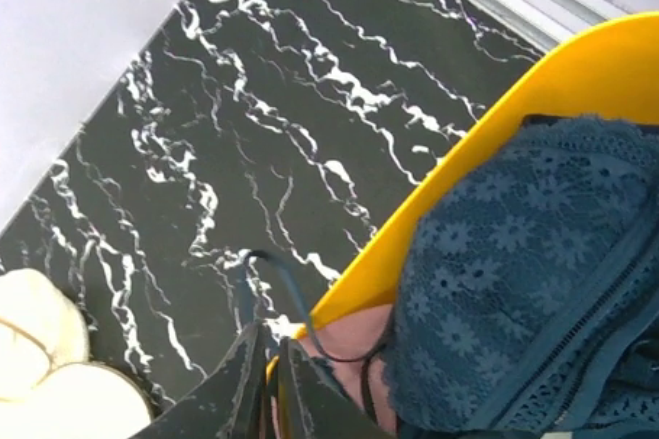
**Q: how far are the fingertips from the yellow bin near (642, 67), in mm? Format: JSON**
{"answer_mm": 222}

**Can you tell me the distance from the gripper's fingers to the pink garment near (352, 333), in mm? Format: JSON**
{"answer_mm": 147}

